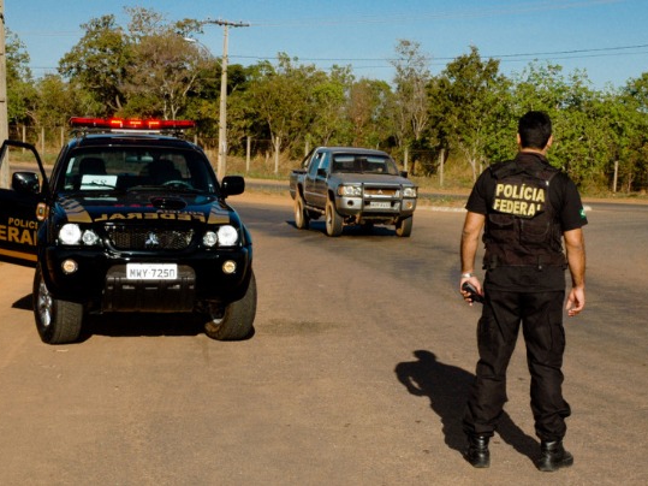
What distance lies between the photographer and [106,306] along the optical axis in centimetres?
804

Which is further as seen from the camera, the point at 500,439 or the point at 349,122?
the point at 349,122

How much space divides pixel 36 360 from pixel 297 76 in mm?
61831

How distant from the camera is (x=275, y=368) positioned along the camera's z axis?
25.4 feet

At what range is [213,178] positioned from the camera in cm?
974

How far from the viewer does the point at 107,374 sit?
7405 millimetres

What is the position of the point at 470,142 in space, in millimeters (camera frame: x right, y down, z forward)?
(6843, -4683, 46409)

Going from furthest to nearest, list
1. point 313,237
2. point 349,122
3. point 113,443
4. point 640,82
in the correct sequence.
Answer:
point 349,122, point 640,82, point 313,237, point 113,443

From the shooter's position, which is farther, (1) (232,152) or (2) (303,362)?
(1) (232,152)

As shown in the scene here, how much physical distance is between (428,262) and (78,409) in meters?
10.4

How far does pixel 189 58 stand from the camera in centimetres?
6367

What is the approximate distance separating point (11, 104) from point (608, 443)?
74.3 m

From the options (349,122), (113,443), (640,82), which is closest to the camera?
(113,443)

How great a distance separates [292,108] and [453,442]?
52259 mm

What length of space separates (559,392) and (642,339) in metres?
4.57

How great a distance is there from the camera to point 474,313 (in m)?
10.8

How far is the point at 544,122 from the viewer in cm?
530

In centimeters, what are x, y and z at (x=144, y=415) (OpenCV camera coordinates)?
(-112, 108, 624)

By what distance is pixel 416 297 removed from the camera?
1204 cm

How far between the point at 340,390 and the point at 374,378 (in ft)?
1.60

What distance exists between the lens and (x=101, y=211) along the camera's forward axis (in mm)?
8259

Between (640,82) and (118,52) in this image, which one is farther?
(118,52)

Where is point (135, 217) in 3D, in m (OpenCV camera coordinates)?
(-1.54, -0.21, 8.15)
